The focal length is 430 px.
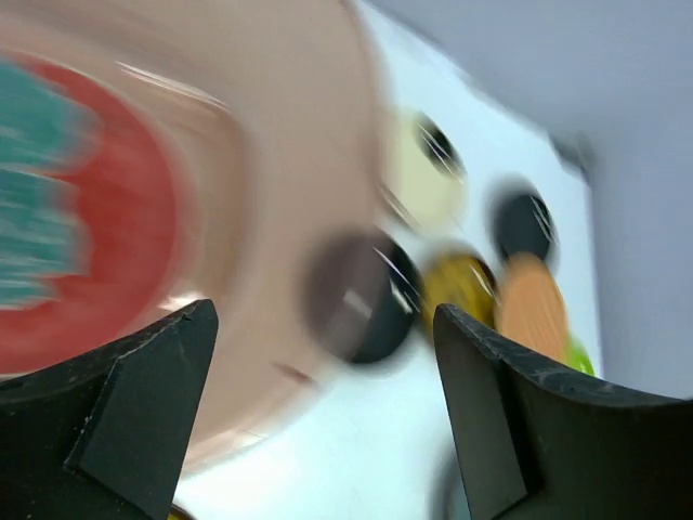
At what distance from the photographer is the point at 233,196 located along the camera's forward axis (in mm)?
400

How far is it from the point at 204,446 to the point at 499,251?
0.477 metres

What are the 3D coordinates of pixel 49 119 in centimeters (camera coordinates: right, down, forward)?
(-21.6, -10.8, 31.4)

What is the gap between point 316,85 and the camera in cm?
47.7

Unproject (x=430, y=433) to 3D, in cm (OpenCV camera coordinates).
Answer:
(10.9, 20.1, 50.1)

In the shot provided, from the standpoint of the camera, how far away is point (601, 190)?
86.9 cm

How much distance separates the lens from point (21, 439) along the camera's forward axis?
0.061 metres

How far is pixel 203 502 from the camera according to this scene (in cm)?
34.8

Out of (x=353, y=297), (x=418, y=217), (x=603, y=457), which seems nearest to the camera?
(x=603, y=457)

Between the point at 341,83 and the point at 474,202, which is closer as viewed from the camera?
the point at 341,83

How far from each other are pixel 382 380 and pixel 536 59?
0.520m

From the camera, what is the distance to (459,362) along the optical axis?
0.383 ft

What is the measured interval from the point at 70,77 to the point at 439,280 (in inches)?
16.93

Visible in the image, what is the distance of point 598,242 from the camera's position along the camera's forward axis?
856mm

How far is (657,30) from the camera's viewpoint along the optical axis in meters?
0.554

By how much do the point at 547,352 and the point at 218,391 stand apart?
0.496 meters

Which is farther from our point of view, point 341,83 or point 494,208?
point 494,208
